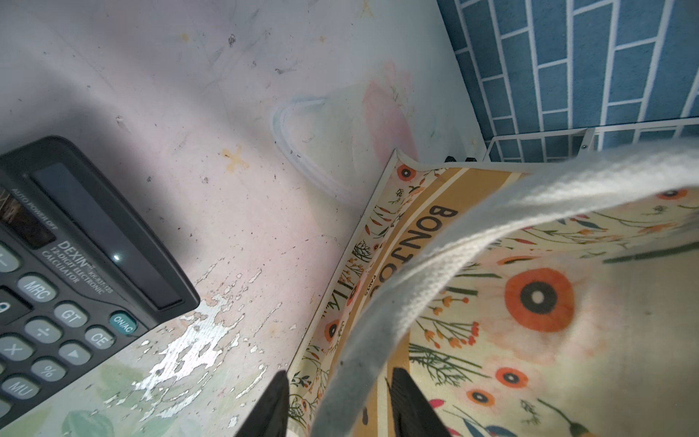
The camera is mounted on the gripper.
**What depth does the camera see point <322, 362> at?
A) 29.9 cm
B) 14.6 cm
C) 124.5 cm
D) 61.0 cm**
A)

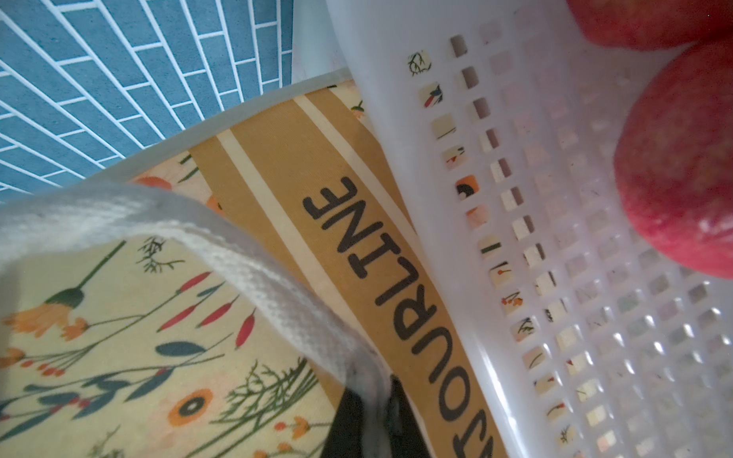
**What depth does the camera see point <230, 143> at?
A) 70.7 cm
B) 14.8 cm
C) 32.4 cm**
B)

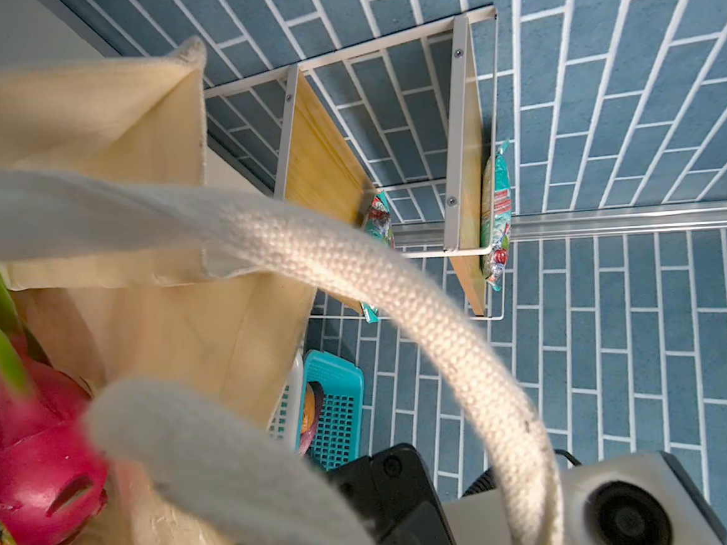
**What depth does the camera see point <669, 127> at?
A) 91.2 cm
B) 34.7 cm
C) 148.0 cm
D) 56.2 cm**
D)

